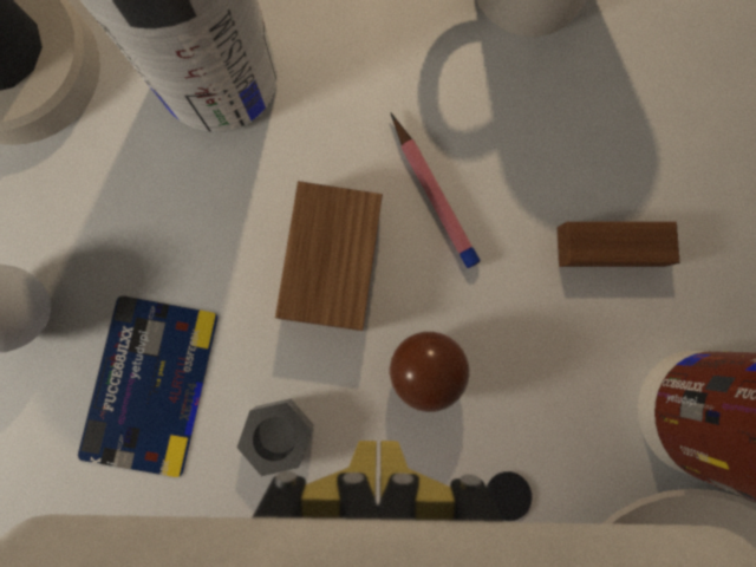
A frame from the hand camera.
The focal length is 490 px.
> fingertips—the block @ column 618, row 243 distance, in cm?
About 19.6 cm.
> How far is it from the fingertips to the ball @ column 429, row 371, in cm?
About 9.4 cm.
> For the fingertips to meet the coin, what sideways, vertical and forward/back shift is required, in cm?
6.9 cm right / 7.6 cm down / 11.3 cm forward.
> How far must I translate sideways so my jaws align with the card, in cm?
12.1 cm left.
